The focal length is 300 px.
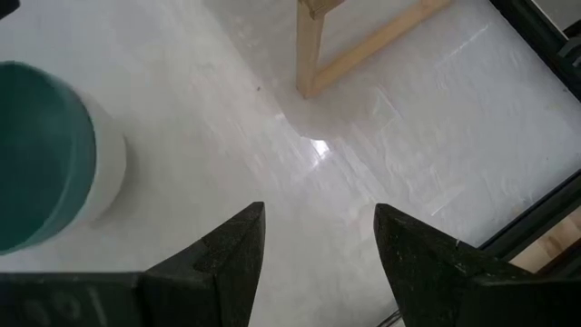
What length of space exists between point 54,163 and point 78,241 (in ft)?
0.288

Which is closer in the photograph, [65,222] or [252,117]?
[65,222]

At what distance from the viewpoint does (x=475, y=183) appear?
0.978 ft

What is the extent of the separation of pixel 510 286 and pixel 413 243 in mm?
30

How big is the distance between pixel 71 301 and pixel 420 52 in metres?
0.368

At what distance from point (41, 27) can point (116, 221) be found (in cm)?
25.2

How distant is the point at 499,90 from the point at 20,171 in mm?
470

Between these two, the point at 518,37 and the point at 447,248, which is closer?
the point at 447,248

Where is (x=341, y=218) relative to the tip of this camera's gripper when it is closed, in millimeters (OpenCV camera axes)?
(37, 34, 185)

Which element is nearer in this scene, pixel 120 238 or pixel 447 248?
pixel 447 248

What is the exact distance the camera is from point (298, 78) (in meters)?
0.300

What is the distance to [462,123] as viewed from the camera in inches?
12.26

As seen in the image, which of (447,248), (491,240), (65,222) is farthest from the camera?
(491,240)

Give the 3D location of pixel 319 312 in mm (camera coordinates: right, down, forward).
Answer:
(24, 139, 279)

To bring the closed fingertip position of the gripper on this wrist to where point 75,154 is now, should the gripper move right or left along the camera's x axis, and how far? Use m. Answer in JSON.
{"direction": "left", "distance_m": 0.158}

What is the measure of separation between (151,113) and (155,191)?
0.088 meters

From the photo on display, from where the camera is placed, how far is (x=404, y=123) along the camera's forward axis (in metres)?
0.313

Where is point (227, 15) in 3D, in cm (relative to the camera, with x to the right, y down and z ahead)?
(-7.9, -17.8, 34.6)

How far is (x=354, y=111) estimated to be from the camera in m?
0.316

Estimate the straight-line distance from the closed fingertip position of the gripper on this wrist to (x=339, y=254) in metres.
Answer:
0.193

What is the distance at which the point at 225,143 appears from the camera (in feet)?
1.034

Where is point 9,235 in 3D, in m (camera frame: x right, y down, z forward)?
(-0.210, 0.051, 0.215)

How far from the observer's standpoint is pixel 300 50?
0.250 m

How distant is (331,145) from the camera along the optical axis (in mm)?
309

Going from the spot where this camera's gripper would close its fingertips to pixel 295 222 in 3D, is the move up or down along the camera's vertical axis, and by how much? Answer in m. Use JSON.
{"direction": "down", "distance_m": 0.038}

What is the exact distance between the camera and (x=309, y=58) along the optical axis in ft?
0.811

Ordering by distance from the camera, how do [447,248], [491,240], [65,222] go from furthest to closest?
1. [491,240]
2. [65,222]
3. [447,248]
